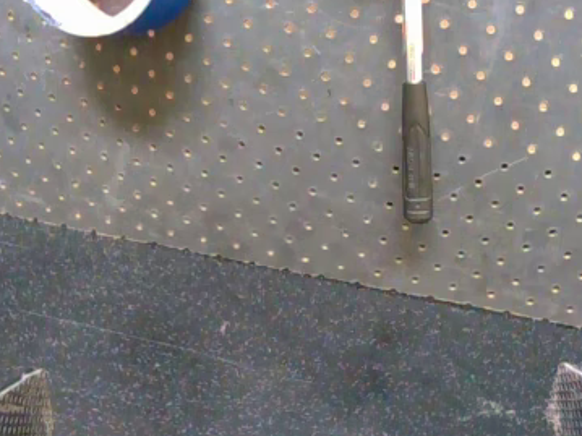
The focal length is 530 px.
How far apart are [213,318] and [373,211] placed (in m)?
0.126

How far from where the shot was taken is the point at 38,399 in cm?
9.5

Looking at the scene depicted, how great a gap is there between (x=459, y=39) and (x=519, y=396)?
20.5 centimetres

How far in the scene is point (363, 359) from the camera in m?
0.317

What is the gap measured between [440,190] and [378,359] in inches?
4.42

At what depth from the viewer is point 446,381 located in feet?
1.001

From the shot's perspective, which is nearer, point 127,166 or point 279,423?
point 279,423

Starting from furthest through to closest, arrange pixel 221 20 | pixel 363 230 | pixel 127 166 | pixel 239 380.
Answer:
pixel 127 166, pixel 363 230, pixel 221 20, pixel 239 380

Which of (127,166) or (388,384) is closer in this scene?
(388,384)

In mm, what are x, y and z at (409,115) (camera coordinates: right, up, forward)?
(70, 60, 313)

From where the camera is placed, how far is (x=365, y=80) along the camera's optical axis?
1.047ft

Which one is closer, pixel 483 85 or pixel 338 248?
pixel 483 85

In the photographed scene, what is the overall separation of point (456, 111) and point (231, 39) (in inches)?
5.68

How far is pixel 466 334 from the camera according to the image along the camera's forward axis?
34.0 centimetres

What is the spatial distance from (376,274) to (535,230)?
10.8cm

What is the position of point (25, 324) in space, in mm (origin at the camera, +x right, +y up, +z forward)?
(-163, -66, 328)

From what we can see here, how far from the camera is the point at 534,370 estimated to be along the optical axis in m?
0.316

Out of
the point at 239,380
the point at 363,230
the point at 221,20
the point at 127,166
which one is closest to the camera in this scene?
the point at 239,380

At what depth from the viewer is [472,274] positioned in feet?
1.163

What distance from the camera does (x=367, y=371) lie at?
0.308 meters

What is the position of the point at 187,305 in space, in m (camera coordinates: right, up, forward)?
(-0.068, -0.058, 0.352)

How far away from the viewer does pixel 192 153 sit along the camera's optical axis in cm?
37.0

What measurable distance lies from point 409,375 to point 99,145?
263 mm
